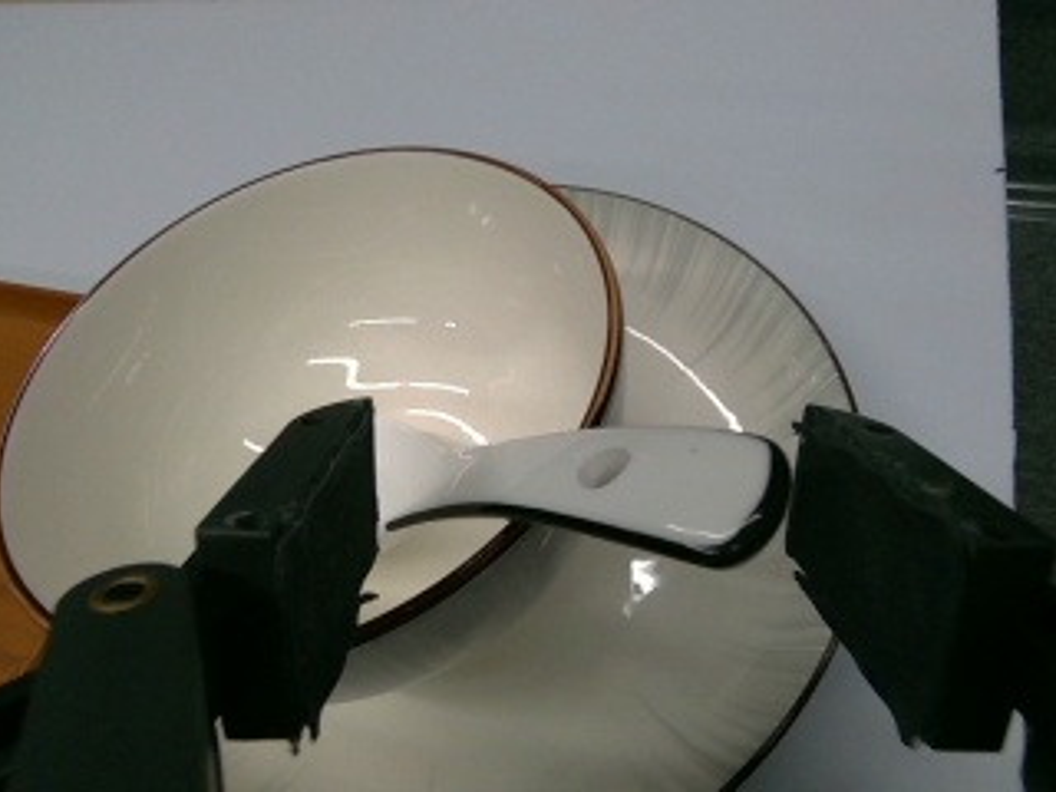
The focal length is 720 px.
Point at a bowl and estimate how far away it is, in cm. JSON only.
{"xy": [394, 275], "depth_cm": 16.7}
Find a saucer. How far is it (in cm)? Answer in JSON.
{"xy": [635, 688], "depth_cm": 14.6}
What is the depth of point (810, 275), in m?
0.216
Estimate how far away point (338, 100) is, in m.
0.323
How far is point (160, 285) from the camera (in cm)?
15.7
